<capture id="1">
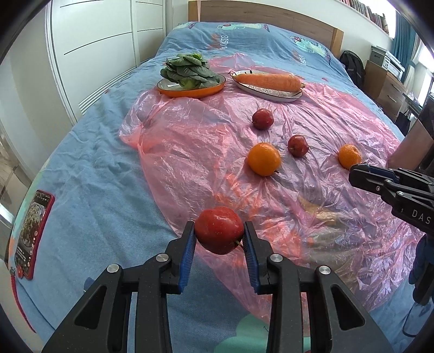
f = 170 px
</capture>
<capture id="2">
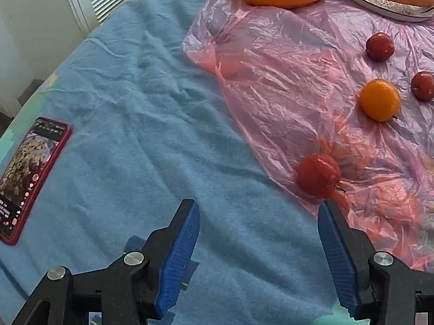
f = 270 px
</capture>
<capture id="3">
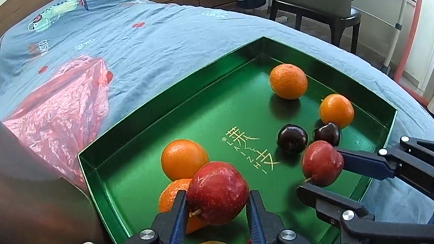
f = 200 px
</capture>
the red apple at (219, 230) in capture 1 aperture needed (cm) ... 3.2
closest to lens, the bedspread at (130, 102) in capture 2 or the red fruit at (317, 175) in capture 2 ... red fruit
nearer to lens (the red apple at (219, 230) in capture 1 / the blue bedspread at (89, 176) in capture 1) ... red apple
